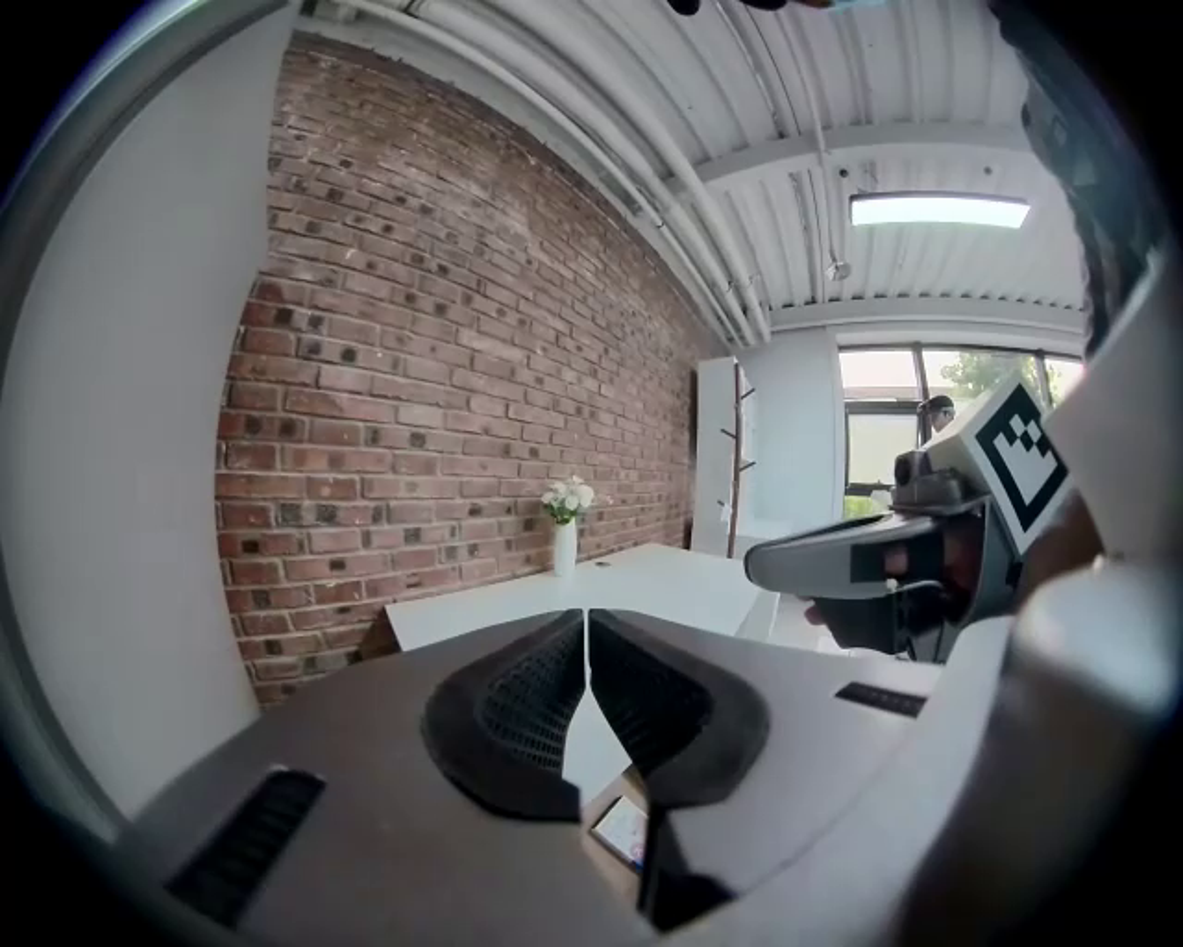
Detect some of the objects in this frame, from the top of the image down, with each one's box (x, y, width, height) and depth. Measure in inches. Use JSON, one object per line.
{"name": "white flower bouquet", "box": [542, 475, 53, 50], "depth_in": 32.0}
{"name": "white vase", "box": [553, 520, 24, 57], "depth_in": 35.1}

